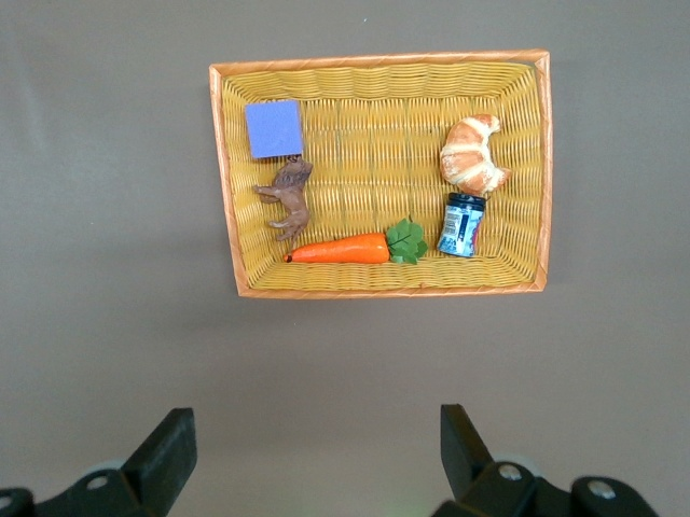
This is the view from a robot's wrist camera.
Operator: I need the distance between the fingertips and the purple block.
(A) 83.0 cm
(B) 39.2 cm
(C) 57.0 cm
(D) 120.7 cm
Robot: (B)
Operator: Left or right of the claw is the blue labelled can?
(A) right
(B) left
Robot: (A)
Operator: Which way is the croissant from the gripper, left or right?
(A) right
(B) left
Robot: (A)
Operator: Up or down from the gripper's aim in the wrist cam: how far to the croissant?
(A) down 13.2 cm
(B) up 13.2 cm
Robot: (B)
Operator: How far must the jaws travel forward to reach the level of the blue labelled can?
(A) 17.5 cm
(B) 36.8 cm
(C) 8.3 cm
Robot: (B)
